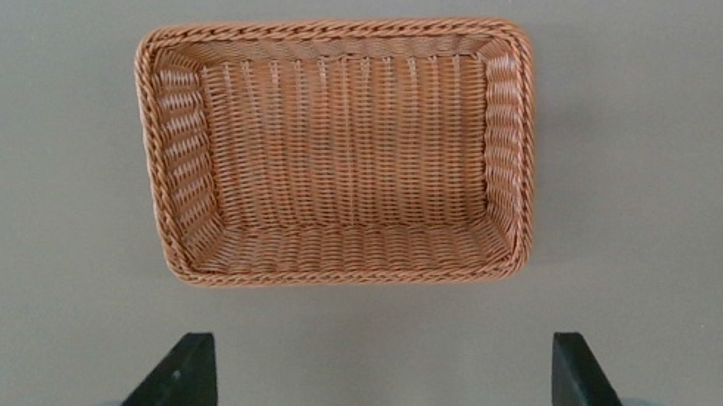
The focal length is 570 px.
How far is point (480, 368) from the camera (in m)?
0.626
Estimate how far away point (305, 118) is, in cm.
55.7
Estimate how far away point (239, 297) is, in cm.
60.4
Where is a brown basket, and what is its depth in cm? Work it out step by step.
Location: (336, 27)
Endpoints: (147, 156), (534, 147)
Size in pixels = √((534 - 147)² + (156 - 147)²) = 387 px
Real size ≈ 34.3 cm
Depth = focal length · real size / size in pixels = 570 · 34.3 / 387 = 50.5 cm
